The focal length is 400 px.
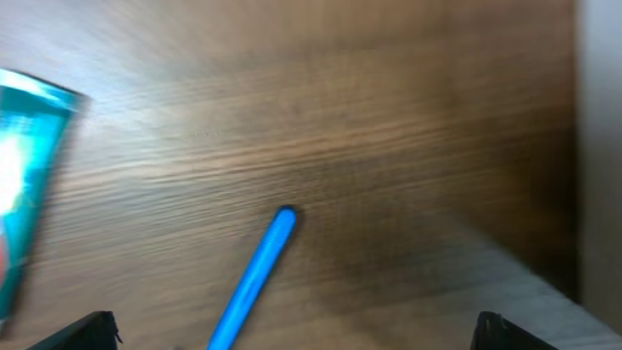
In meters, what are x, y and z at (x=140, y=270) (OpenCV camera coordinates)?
(-0.088, 0.049, 0.197)

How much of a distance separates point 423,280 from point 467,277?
2.4 centimetres

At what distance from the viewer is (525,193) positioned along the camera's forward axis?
0.20 m

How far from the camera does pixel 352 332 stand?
0.21 metres

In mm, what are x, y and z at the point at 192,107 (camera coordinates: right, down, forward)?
(-55, -31, 183)

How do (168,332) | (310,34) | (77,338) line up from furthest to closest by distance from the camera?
1. (168,332)
2. (310,34)
3. (77,338)

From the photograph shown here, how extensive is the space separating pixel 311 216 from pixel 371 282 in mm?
48

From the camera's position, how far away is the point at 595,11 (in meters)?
0.18

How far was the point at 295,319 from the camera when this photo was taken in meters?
0.21

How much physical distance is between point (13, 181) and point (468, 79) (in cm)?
21.4

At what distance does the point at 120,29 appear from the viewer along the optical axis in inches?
6.85

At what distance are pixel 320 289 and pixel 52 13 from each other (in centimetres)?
18.0

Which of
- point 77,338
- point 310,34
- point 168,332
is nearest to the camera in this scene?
point 77,338

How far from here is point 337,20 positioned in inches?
7.07

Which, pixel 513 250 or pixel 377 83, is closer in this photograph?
pixel 377 83

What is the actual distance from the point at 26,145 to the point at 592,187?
0.875 ft

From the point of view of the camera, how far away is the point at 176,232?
194 millimetres

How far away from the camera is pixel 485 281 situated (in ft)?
0.69

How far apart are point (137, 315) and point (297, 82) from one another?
0.477 feet

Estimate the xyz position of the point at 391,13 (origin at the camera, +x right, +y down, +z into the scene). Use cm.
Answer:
(3.6, -7.2, 18.1)

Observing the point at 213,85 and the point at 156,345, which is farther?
the point at 156,345

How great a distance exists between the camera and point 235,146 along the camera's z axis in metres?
0.19

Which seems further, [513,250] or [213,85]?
[513,250]
